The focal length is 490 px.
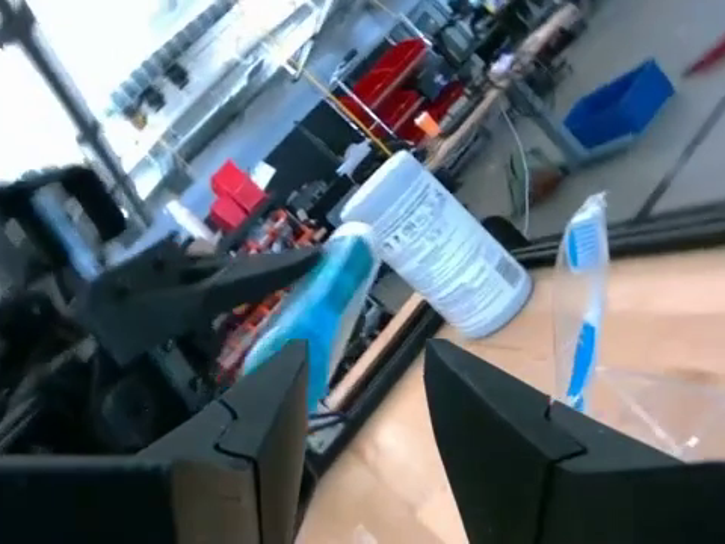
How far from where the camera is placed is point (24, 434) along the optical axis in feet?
0.499

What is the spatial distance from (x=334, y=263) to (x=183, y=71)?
4.724 meters

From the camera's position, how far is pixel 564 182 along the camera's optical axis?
9.948ft

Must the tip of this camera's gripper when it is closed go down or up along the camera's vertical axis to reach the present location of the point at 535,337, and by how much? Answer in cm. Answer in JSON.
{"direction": "down", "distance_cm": 4.5}

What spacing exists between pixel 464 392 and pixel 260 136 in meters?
4.912

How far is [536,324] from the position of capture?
1.656 ft

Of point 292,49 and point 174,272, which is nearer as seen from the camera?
point 174,272

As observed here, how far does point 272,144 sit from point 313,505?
4.484m

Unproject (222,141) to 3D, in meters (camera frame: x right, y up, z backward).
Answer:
(-1.364, 1.270, -4.630)

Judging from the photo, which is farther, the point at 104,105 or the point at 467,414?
the point at 104,105

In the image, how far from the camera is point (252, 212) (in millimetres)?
2232

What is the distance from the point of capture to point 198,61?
427.9 centimetres

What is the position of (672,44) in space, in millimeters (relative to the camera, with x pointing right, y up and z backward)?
(2015, 1485, -3350)

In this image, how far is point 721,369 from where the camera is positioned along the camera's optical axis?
314mm

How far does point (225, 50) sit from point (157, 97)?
76.5cm

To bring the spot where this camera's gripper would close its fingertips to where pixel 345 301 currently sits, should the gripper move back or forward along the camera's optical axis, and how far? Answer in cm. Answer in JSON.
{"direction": "forward", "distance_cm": 3.2}

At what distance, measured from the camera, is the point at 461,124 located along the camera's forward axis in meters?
2.593

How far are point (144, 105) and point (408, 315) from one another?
13.680ft

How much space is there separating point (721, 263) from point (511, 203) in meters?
2.922

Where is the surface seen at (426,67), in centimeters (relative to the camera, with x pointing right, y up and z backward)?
(51.2, 166.5, -401.7)

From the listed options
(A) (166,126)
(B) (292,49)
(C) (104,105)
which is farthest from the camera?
(B) (292,49)

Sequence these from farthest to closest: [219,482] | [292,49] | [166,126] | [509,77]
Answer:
[292,49], [166,126], [509,77], [219,482]

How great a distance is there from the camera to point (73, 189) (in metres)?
0.190

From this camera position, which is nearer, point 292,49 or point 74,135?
point 74,135

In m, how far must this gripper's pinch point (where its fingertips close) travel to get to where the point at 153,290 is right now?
0.100

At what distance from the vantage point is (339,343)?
0.136 m

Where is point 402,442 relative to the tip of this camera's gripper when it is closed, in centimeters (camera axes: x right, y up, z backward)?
(4.1, -16.5, -42.1)
